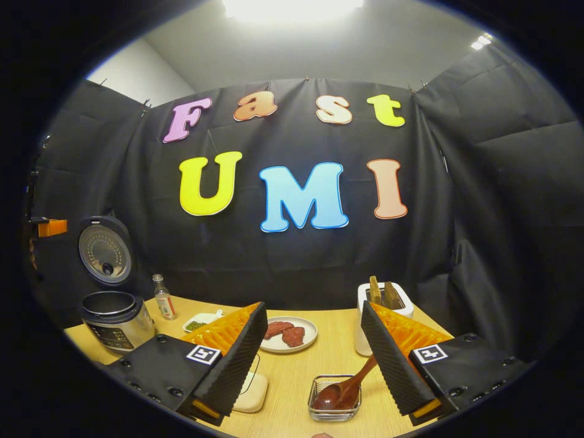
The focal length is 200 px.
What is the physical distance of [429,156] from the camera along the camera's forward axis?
75.9 cm

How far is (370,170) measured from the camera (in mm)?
794

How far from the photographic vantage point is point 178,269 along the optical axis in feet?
2.59

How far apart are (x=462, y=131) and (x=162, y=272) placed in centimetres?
166.2

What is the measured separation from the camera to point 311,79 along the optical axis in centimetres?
88.9

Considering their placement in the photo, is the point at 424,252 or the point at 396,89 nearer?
the point at 424,252

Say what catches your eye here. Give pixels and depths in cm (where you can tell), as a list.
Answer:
- toaster (384, 304)
- wooden table (302, 370)
- small bottle (164, 306): 52.5 cm
- wire chopstick holder (335, 398)
- rice cooker (115, 319)

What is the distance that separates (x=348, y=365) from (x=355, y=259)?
0.49m

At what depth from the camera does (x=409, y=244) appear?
0.75 m

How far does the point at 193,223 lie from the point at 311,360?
75.3 centimetres

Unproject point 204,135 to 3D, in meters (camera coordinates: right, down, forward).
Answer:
(-0.452, -0.473, 0.825)

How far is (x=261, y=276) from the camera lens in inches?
30.03

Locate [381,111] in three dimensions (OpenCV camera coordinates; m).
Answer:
(0.474, -0.696, 0.845)

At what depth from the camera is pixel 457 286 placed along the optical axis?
0.57 meters

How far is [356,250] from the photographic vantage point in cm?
75.1

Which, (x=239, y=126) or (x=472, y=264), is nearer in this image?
(x=472, y=264)

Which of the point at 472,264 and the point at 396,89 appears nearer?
the point at 472,264

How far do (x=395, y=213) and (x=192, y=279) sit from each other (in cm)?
98.4
